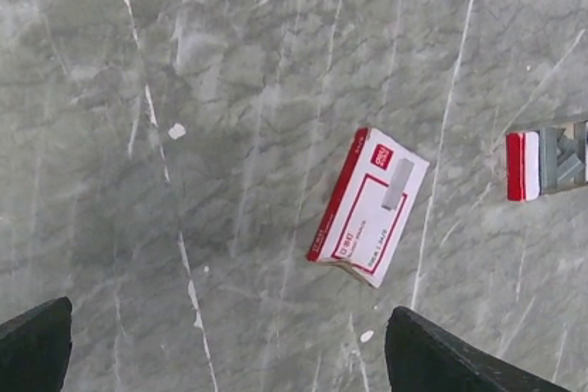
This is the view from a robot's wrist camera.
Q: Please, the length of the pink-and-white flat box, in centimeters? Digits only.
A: 6.5
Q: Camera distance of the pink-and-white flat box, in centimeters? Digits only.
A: 26.1
